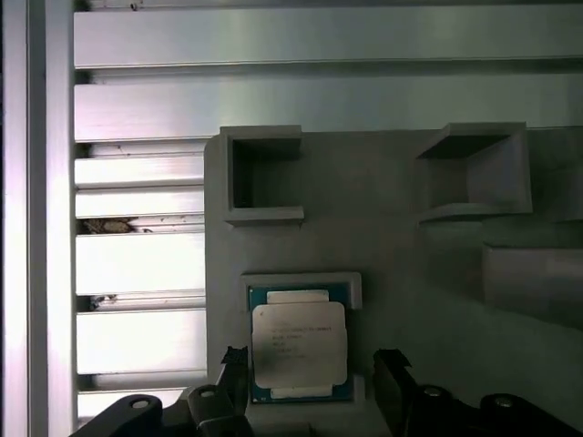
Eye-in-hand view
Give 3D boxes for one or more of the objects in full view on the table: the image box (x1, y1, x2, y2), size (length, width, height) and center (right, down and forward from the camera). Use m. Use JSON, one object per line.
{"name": "gray plastic fixture", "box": [210, 126, 304, 227], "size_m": [0.040, 0.033, 0.044], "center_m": [-0.012, -0.016, 0.165]}
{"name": "gray plastic fixture", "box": [417, 123, 532, 222], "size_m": [0.041, 0.035, 0.041], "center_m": [0.080, -0.018, 0.167]}

